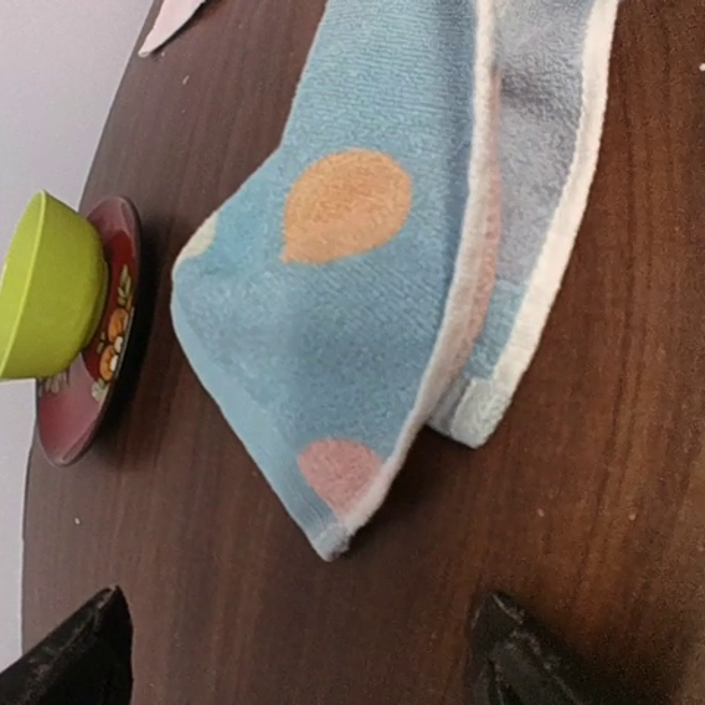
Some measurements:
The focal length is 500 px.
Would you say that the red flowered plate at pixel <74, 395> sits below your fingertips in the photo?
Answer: No.
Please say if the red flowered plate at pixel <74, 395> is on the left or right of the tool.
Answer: I'd say left.
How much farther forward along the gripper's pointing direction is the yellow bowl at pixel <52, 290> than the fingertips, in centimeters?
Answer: 15.2 cm in the pointing direction.
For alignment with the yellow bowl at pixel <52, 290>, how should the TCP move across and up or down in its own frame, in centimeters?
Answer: To line the gripper up with the yellow bowl at pixel <52, 290> in its own frame, it should move 12.3 cm to the left and 3.1 cm up.
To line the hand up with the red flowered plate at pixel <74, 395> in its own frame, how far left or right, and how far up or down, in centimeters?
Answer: Move 13.4 cm to the left and 4.0 cm down.
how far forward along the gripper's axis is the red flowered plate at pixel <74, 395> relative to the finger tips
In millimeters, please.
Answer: 175 mm forward.
